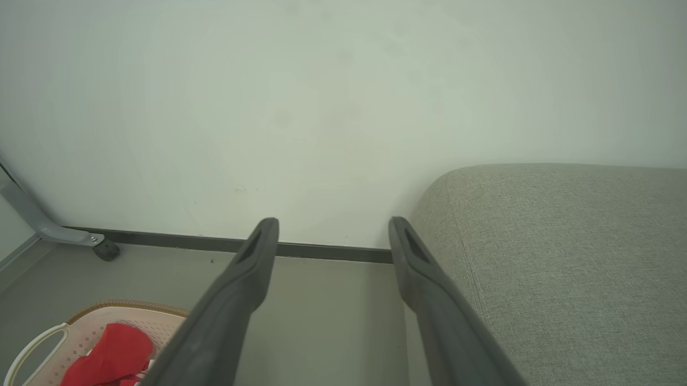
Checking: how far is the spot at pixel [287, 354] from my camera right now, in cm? ~53.3 centimetres
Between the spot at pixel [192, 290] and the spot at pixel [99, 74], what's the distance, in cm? ~49.1 centimetres
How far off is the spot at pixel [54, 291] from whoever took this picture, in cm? ~67.4 centimetres
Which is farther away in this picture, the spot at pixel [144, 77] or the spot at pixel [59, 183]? the spot at pixel [59, 183]
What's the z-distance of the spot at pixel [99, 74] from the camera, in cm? ~52.3 centimetres
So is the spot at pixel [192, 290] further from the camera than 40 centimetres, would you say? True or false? true
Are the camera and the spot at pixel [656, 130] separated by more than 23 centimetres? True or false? true
